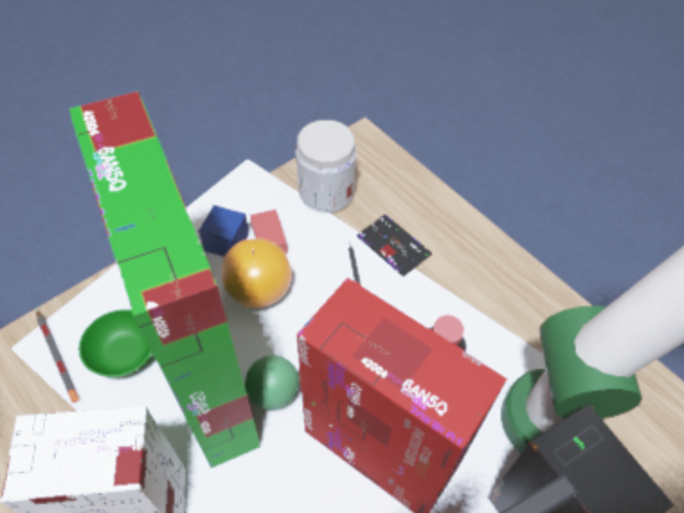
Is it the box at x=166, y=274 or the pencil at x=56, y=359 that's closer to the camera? box
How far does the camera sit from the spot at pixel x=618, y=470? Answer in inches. 19.1
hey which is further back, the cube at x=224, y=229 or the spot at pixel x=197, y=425 cube at x=224, y=229
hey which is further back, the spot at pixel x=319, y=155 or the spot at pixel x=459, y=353 spot at pixel x=319, y=155
